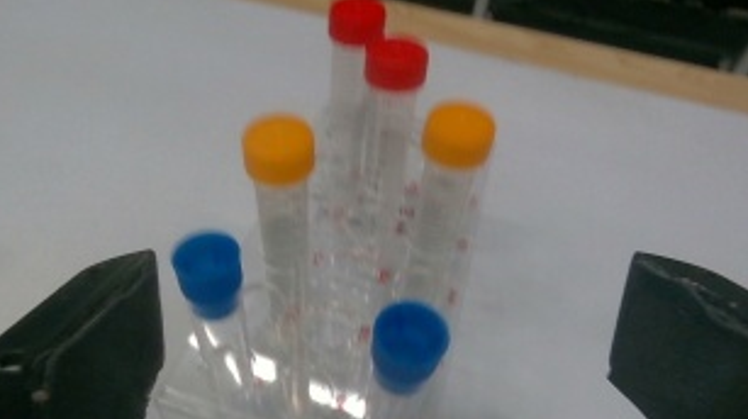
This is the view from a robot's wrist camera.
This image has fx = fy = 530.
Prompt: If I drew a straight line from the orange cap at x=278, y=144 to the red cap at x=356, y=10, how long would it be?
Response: It's about 2.9in.

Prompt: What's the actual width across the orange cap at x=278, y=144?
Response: Around 0.8in across.

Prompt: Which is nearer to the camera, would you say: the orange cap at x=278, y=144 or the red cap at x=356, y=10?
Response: Closer: the orange cap

